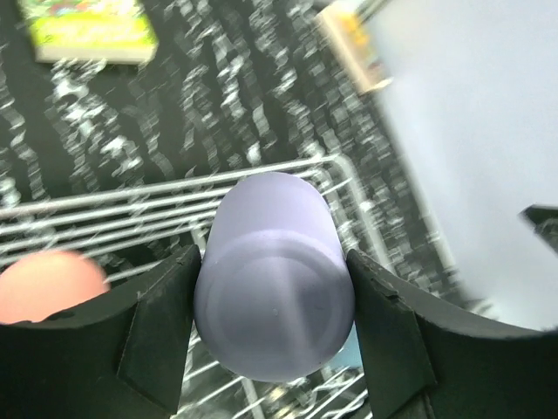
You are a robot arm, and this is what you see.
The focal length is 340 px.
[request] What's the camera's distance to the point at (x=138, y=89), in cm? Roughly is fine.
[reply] Approximately 44 cm.
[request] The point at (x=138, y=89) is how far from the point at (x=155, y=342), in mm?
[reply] Roughly 428 mm.
